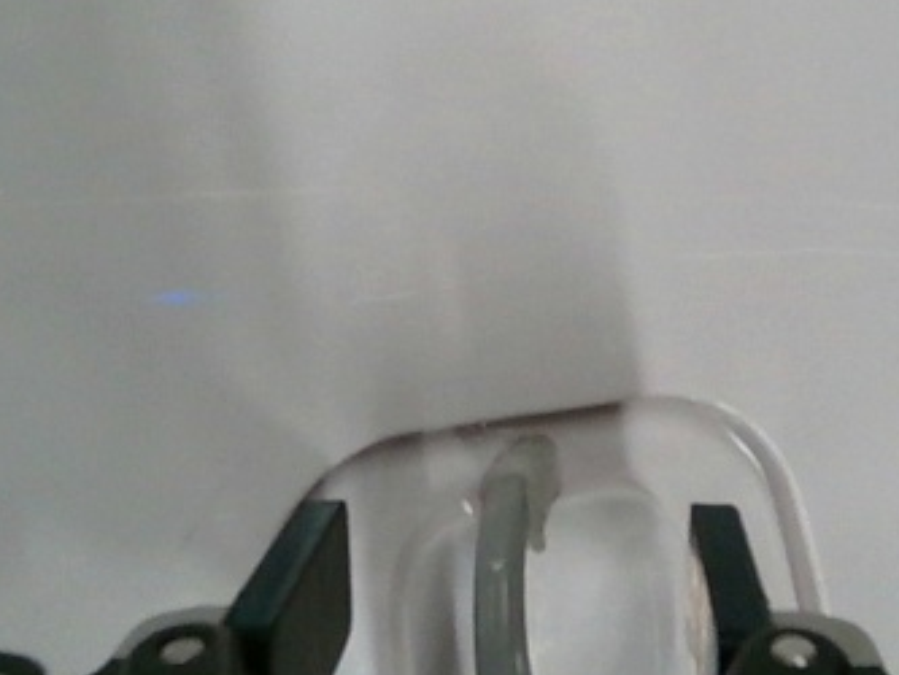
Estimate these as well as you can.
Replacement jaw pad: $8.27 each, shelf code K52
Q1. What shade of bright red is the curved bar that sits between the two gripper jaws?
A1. It's grey, not red.

Q2. Report fingertip-to-point located at (114,211) range. Answer in inches. A rough figure will do.
A2. About 3 in from the point located at (114,211).

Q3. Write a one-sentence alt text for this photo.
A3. A robot gripper reaches down over a pale object with rounded corners on a plain surface.

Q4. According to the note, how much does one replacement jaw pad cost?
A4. One replacement jaw pad costs $8.27.

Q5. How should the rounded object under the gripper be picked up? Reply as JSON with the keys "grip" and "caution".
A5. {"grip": "close the jaws gently around the raised bar in the middle", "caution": "lift slowly and keep it level"}

